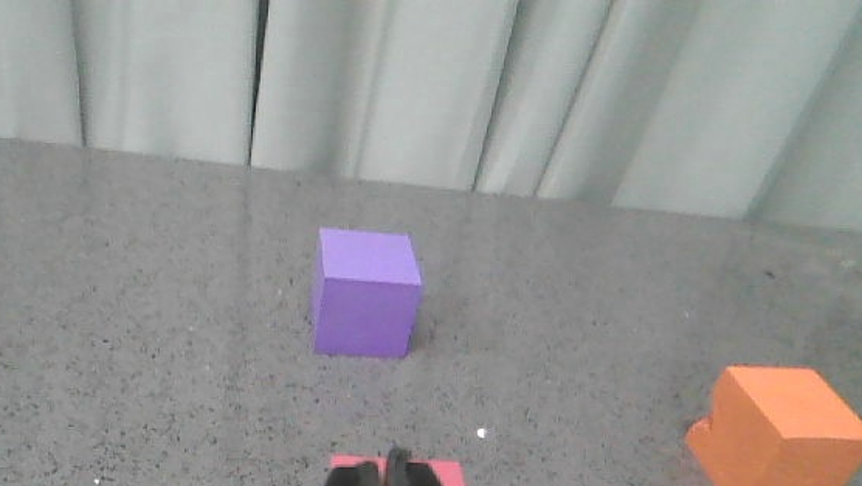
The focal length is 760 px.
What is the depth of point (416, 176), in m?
0.715
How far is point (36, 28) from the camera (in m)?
0.613
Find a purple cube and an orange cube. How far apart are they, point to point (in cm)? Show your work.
Purple cube: at (366, 286), depth ≈ 46.0 cm
Orange cube: at (783, 443), depth ≈ 39.8 cm
Difference across the image ≈ 23.4 cm
Depth difference = 46.0 - 39.8 = 6.2 cm
Total distance = √(difference across the image² + depth difference²) = √(23.4² + 6.2²) = 24.2 cm
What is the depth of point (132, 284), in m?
0.518
